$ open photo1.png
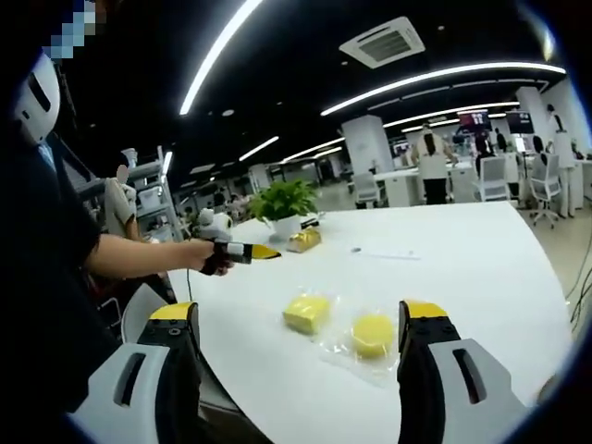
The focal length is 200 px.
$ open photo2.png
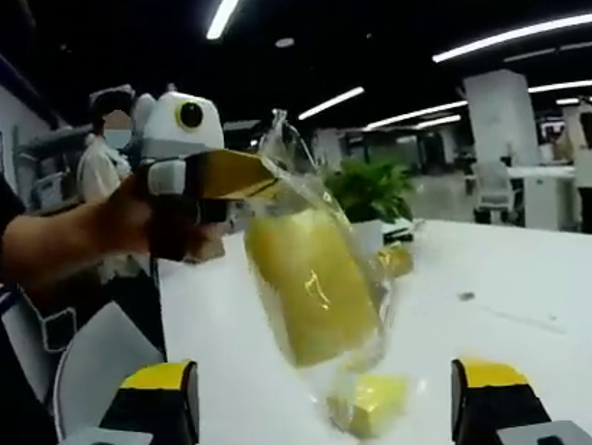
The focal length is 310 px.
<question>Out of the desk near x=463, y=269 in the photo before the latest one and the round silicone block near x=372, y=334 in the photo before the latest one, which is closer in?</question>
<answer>the round silicone block</answer>
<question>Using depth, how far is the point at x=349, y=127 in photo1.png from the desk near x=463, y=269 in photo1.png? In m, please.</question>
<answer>approximately 5.58m</answer>
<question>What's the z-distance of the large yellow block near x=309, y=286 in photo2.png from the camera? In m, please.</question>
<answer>approximately 0.12m</answer>
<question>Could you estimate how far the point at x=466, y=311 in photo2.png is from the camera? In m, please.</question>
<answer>approximately 0.51m</answer>
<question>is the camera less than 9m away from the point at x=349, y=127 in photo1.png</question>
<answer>yes</answer>
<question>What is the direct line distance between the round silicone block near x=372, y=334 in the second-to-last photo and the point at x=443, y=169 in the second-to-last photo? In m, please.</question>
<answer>approximately 2.58m</answer>
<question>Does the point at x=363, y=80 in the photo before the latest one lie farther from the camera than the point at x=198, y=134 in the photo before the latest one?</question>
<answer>no</answer>
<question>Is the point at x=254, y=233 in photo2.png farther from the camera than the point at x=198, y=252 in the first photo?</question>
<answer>no</answer>
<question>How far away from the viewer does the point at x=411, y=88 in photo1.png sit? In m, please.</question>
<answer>approximately 3.27m</answer>
